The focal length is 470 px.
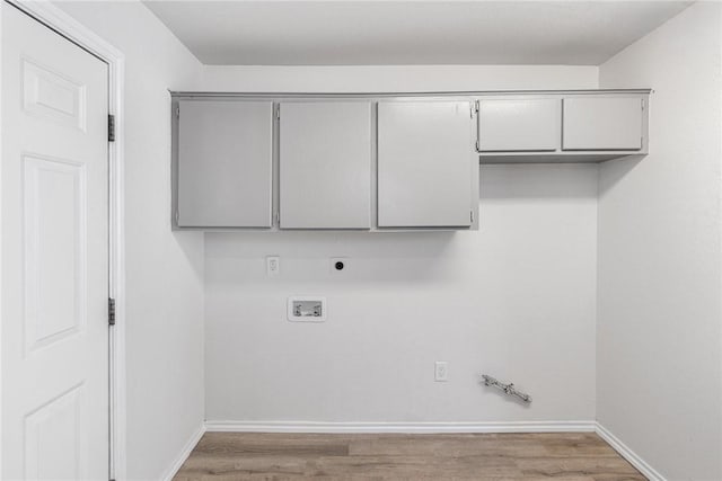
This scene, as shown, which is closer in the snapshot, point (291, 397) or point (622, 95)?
point (622, 95)

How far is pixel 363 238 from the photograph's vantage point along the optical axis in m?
3.05

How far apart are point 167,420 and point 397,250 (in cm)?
166

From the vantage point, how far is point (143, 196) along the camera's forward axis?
7.29 ft

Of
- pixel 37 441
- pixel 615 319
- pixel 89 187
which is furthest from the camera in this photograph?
pixel 615 319

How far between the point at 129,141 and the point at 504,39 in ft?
6.69

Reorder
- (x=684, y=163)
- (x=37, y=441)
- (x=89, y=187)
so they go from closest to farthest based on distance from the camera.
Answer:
1. (x=37, y=441)
2. (x=89, y=187)
3. (x=684, y=163)

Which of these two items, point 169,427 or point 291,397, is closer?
point 169,427

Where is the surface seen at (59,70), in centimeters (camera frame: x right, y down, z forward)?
(-103, -58, 159)

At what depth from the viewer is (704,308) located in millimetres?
2148

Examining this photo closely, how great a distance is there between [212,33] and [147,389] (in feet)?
6.16

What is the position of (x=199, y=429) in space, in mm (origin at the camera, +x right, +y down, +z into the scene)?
(-1035, 1212, 2979)

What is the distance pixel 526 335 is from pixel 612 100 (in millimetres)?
1521

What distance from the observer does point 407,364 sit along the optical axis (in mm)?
3086

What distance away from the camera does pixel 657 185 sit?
2490 millimetres

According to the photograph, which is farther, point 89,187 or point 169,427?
point 169,427

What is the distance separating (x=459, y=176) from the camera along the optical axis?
8.61 feet

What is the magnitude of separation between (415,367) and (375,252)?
811 millimetres

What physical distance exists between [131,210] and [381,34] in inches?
61.7

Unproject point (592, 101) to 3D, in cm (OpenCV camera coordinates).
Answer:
(130, -78, 262)

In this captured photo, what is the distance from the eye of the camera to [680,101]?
2.32 m

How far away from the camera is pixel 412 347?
308 cm

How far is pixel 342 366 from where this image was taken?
10.1ft
